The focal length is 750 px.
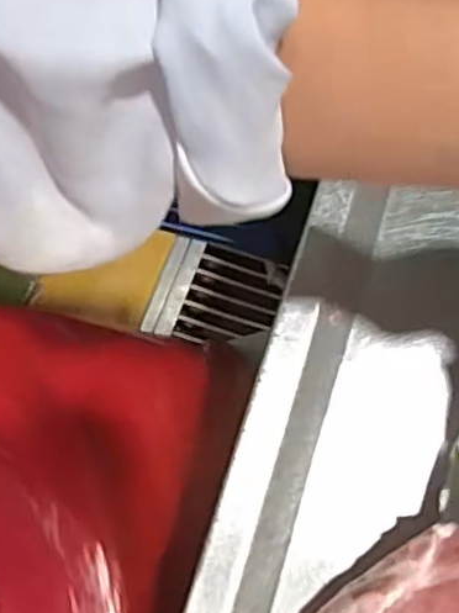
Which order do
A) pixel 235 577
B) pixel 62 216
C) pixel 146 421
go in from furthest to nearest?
pixel 146 421 > pixel 235 577 > pixel 62 216

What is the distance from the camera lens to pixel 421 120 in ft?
0.706

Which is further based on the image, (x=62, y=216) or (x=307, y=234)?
(x=307, y=234)

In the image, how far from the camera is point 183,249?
1394mm

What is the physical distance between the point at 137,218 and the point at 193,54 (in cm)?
8.2

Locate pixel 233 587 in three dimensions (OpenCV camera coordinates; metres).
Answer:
(0.005, 0.163, 0.475)

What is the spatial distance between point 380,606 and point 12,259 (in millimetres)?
278

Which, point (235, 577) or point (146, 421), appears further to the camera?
point (146, 421)

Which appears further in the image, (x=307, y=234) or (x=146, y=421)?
(x=146, y=421)

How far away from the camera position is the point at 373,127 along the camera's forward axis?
0.222 metres

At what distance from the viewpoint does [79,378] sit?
0.590m

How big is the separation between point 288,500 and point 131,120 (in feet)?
1.057

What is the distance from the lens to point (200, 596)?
1.567 ft

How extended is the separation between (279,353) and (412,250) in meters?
0.122

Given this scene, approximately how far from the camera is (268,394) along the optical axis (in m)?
0.494

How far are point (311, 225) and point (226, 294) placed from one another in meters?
0.902

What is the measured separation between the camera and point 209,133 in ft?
0.710

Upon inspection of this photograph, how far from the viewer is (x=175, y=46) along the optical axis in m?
0.199

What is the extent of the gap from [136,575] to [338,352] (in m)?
0.210

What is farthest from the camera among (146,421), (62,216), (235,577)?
(146,421)

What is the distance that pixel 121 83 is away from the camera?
21.7 cm

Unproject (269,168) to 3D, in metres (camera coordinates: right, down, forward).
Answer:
(0.013, -0.044, 0.230)

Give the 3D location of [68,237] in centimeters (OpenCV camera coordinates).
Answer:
(-5.7, -2.6, 27.9)
